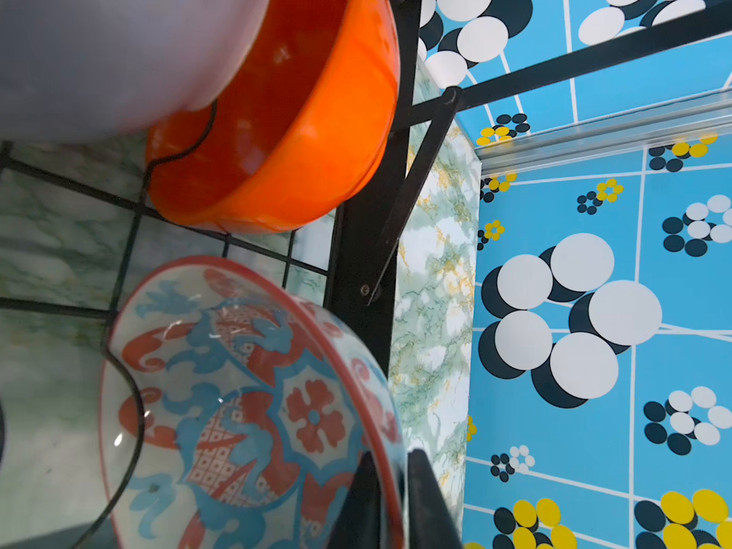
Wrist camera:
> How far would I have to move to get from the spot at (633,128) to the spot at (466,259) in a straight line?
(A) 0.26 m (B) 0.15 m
A
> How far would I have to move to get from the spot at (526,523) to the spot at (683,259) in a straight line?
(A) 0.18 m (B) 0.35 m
B
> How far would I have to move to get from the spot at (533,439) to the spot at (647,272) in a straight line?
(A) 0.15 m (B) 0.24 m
B
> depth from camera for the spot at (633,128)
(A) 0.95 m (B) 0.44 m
B
